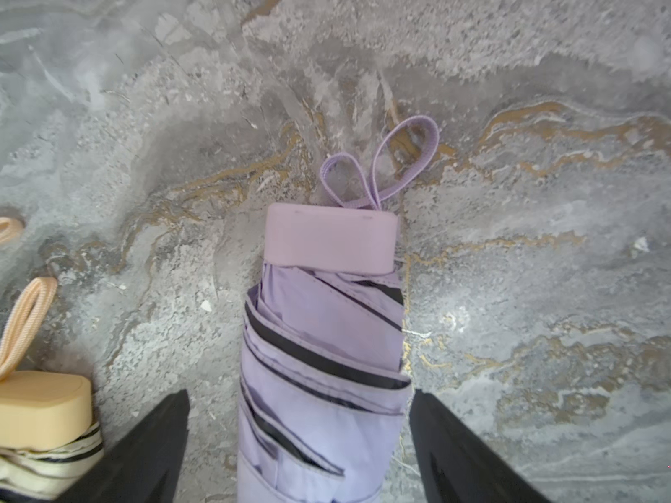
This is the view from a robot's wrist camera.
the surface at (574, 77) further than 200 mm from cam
No.
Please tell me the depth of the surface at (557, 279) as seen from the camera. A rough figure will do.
Around 142 mm.
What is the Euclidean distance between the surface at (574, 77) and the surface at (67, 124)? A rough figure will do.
It comes to 233 mm.
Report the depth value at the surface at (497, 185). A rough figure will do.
That's 135 mm.
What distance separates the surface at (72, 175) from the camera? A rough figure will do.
Depth: 129 mm.
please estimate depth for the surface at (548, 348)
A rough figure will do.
Looks like 148 mm.
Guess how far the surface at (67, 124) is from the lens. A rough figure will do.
125 mm.
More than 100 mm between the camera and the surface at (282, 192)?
Yes.
